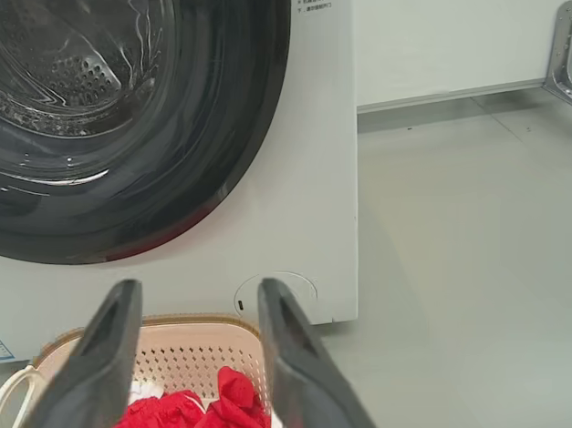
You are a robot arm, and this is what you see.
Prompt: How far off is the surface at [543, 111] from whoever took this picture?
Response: 121.4 cm.

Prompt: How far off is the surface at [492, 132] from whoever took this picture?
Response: 115.3 cm.

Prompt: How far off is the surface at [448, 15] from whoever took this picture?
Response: 108.2 cm.

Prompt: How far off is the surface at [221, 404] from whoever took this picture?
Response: 50.2 cm.

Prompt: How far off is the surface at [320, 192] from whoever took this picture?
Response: 52.7 cm.

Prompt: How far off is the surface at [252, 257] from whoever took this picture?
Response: 56.3 cm.

